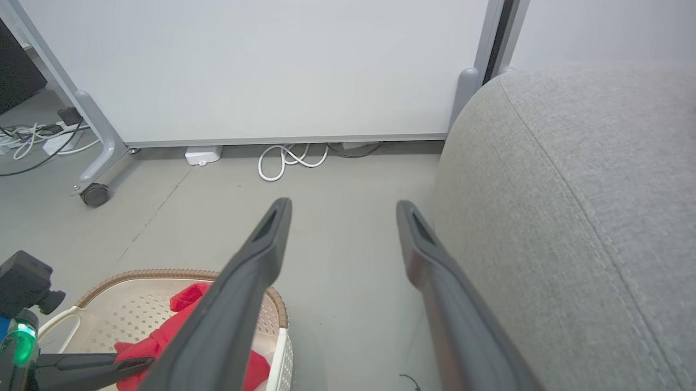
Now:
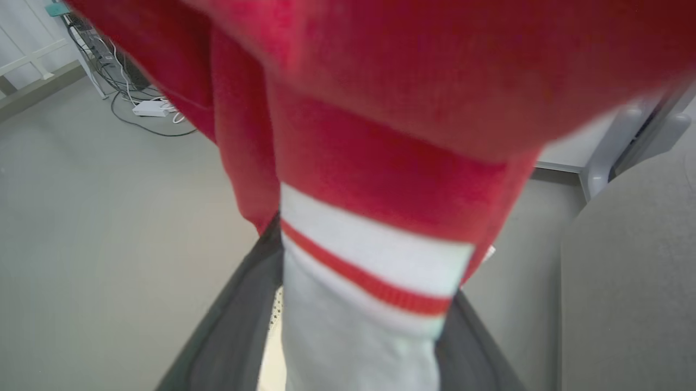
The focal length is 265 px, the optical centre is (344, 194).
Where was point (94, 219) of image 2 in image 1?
out of view
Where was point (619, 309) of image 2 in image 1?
[475, 226]
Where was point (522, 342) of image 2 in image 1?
[424, 306]
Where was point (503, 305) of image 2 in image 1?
[401, 274]
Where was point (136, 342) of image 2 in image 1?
out of view
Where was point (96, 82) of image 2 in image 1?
out of view
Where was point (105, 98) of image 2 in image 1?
out of view
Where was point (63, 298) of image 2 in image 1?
out of view
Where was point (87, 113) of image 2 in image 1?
out of view
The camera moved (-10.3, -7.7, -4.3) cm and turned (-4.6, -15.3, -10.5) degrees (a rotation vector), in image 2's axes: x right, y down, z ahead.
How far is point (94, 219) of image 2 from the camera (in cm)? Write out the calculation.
In image 1: out of view, so can't triangulate
Estimated depth ≈ 84.2 cm
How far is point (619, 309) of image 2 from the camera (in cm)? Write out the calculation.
In image 1: (475, 226)
Lens distortion: too large to triangulate
Estimated depth ≈ 25.2 cm
